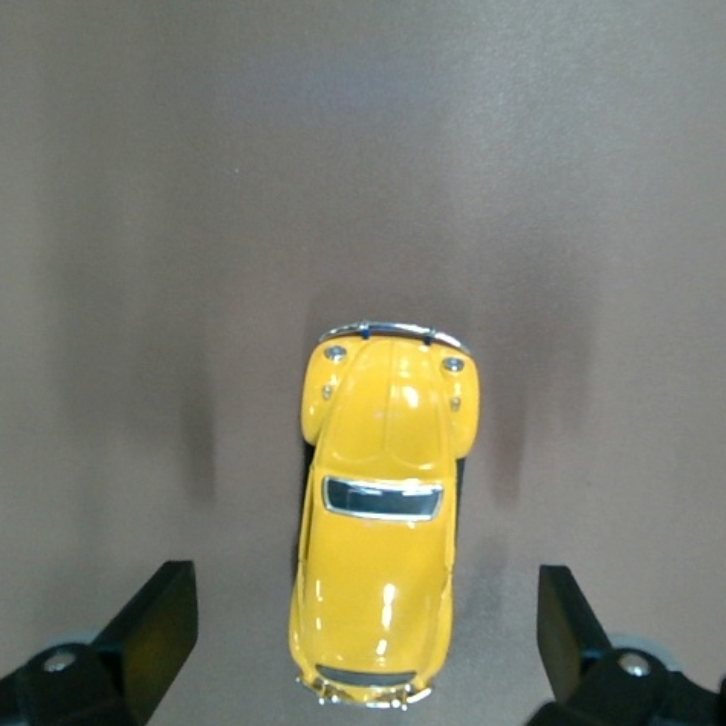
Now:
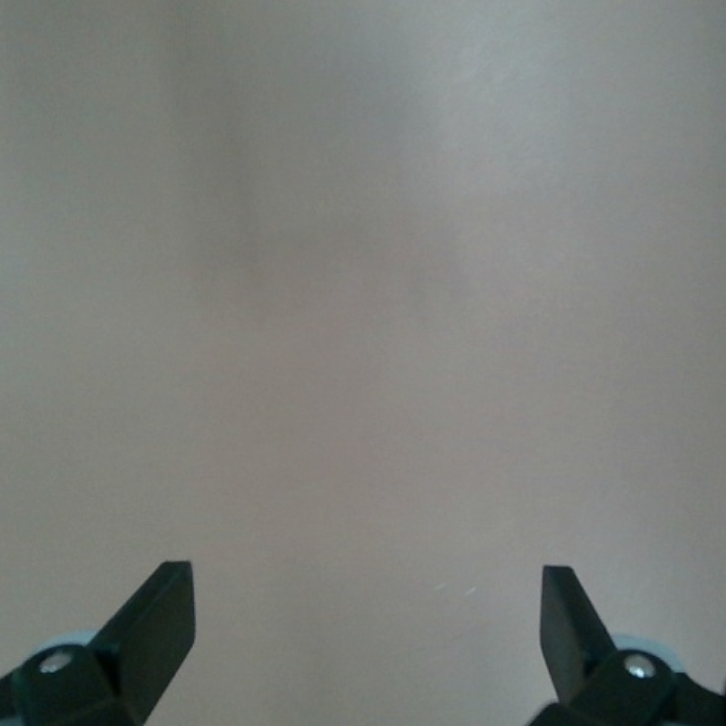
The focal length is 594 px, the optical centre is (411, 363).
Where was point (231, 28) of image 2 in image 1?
[249, 39]
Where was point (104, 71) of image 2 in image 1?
out of view
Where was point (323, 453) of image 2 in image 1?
out of view
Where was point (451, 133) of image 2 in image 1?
[670, 453]
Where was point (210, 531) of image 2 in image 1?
out of view
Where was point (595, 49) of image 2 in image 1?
out of view
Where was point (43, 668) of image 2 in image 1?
on the gripper
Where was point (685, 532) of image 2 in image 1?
out of view
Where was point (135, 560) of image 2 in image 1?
out of view
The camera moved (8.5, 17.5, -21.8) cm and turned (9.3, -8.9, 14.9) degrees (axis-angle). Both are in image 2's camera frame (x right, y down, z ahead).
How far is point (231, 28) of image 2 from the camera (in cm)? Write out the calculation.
Match in image 1: (249, 39)
Lens distortion: small
Without the rotation = (249, 39) rotated by (-9.3, 8.9, -14.9) degrees = (293, 198)
Disparity in y = 198 - 28 = 170 px
Pixels from centre = 198 - 363 = -165 px
Depth = (focal length · move down - pixels from centre · move ahead) / disparity = (594 · 17.5 - (-165) · (-21.8)) / 170 = (10395 - 3597) / 170 = 6798 / 170 = 40.0 cm
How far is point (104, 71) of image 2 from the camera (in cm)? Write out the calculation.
Match in image 1: out of view, so can't triangulate
Depth by eye ≈ 40.4 cm
